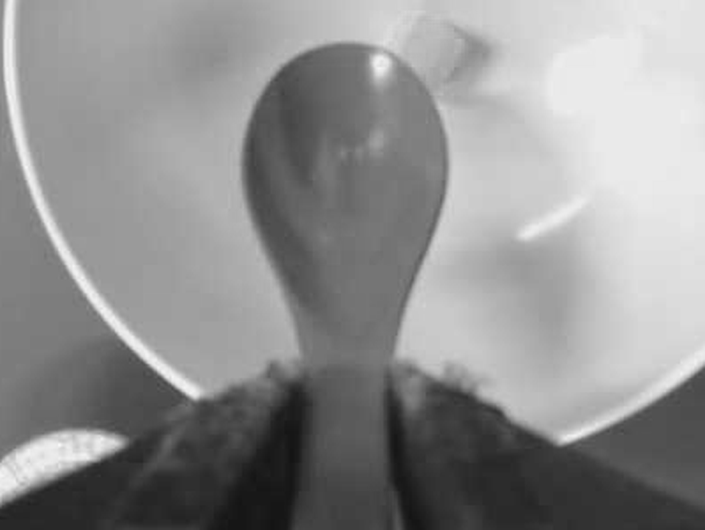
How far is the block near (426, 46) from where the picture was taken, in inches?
9.1in
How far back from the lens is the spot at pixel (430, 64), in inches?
9.2in
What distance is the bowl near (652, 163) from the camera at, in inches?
9.1in
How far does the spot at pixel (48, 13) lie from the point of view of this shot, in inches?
8.4in
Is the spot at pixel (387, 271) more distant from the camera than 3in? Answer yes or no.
yes
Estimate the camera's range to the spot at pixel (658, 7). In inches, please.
9.2in
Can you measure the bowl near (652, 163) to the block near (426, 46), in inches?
2.0in
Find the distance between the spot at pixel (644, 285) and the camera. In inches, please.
8.5in
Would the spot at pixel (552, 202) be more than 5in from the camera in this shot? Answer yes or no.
yes
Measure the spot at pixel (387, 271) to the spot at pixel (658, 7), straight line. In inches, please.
3.8in
